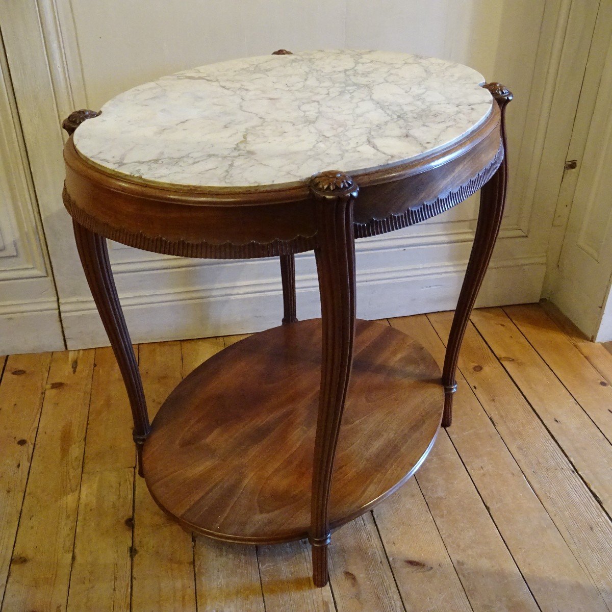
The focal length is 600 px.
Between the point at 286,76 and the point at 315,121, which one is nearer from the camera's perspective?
the point at 315,121

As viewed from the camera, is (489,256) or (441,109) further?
(489,256)

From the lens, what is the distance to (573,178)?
1.72 m

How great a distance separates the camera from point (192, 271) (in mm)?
1655

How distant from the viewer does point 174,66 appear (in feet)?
4.58

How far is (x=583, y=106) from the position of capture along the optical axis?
1.60m

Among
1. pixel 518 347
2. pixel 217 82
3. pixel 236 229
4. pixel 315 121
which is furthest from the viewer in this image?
pixel 518 347

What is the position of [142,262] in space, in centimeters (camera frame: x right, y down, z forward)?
(-44, -12, 162)

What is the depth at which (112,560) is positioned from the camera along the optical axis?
1.18 meters

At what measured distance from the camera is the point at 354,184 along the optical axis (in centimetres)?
73

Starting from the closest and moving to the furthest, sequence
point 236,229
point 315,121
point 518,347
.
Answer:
point 236,229
point 315,121
point 518,347

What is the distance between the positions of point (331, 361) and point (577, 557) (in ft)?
2.33

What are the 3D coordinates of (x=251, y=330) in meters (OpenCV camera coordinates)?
(-0.16, 0.07, 1.79)

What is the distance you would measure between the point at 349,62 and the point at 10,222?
0.94m

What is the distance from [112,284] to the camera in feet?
3.53

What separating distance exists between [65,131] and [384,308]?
1002 millimetres

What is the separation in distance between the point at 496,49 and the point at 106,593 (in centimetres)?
150

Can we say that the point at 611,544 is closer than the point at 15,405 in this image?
Yes

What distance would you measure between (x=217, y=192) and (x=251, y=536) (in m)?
0.65

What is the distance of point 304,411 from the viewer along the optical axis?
1.31 metres

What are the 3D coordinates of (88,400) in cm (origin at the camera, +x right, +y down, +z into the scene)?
(-57, 25, 156)

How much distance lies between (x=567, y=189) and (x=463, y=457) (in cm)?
87

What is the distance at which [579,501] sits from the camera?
4.17 feet
